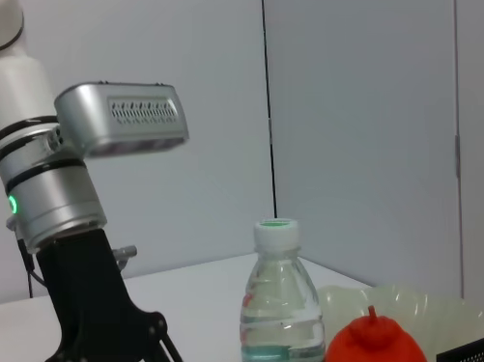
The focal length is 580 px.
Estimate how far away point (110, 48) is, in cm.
87.5
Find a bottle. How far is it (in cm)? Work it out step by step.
Position in the image: (271, 316)
Edge pixels: (242, 301), (318, 301)
Span in pixels = 318 - 242 = 76 px
Real span ~ 5.3 cm
Depth = focal length * real span / span in pixels = 580 * 5.3 / 76 = 40.4 cm
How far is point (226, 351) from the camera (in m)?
0.625
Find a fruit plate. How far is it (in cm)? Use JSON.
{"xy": [441, 316], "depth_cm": 57.9}
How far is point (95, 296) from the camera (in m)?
0.394
